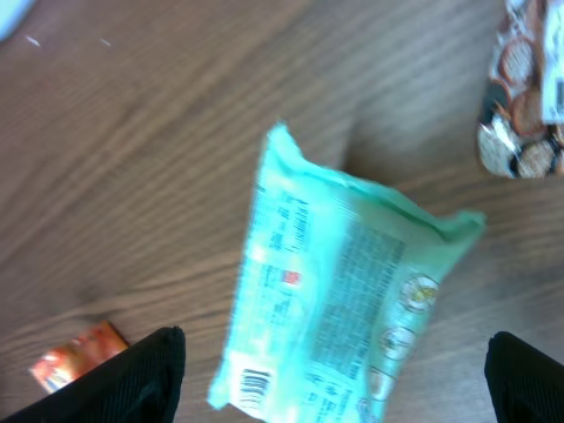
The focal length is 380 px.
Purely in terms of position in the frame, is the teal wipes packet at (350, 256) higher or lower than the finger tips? higher
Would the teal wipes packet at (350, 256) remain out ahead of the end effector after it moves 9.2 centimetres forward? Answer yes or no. no
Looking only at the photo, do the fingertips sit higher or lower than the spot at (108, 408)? higher
